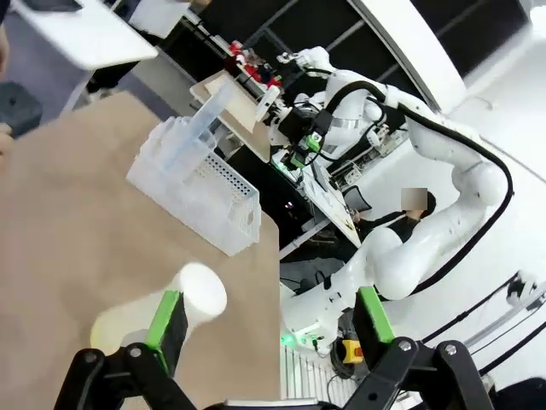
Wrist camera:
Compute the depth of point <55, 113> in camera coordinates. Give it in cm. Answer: 122.0
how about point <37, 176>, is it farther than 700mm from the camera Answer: No
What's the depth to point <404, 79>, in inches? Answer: 156.7
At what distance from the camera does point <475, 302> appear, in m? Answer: 2.123
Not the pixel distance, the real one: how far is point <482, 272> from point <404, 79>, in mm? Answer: 3025
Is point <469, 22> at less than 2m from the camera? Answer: No
